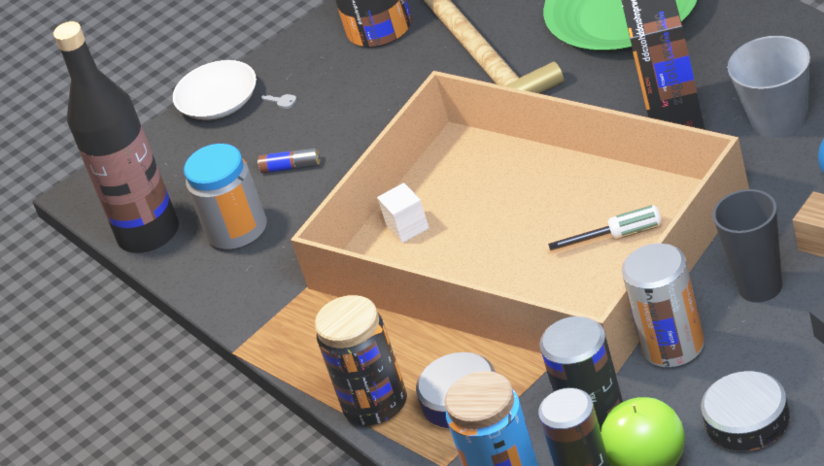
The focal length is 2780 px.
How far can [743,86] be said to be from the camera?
3051 mm

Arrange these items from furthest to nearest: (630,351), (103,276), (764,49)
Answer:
(103,276)
(764,49)
(630,351)

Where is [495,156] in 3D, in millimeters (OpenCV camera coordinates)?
(95, -87, 3186)

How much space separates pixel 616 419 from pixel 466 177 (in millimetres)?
522

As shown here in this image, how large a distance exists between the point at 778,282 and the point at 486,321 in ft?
1.018

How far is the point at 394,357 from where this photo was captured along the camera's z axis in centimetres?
288.6

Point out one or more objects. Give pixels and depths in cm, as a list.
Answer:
- bowl [215,89]: 340.7 cm
- screwdriver [617,226]: 301.7 cm

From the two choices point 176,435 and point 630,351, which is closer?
point 630,351

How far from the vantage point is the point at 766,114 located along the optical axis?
10.080 ft

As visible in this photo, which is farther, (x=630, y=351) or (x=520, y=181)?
(x=520, y=181)

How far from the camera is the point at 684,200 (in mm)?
3053

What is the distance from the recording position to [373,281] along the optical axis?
3.014m

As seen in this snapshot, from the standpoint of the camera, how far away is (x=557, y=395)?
2.689 meters

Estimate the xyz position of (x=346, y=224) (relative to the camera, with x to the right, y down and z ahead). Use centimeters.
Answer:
(-7.4, -0.9, 312.2)

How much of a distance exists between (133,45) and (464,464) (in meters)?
2.272

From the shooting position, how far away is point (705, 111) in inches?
124.55

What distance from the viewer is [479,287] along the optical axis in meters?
2.918

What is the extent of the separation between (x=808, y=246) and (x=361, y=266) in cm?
47.9
